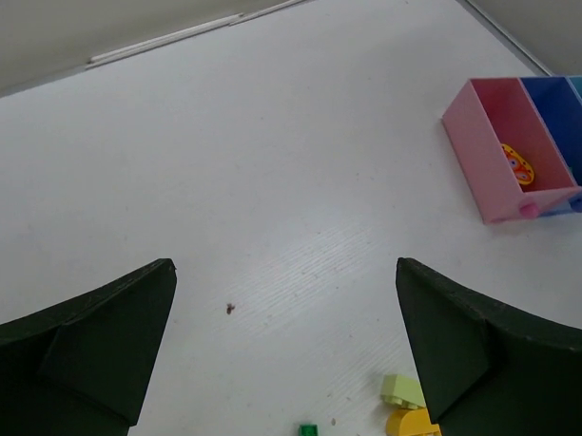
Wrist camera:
[request] How much more distant than the surface at (44, 429) is the surface at (260, 271)?
A: 308 millimetres B: 87 millimetres C: 580 millimetres D: 163 millimetres
[reply] A: 308 millimetres
[request] How much more distant than the surface at (305, 327) is the surface at (271, 131)?
A: 98 millimetres B: 47 millimetres C: 11 millimetres D: 22 millimetres
[reply] A: 98 millimetres
[request] How much more distant than the surface at (103, 431) is the surface at (281, 304)?
A: 133 millimetres B: 1186 millimetres C: 275 millimetres D: 571 millimetres
[reply] C: 275 millimetres
[request] Guess how far the surface at (35, 236) is from the lens.
A: 368 millimetres B: 186 millimetres C: 132 millimetres D: 262 millimetres
[reply] A: 368 millimetres
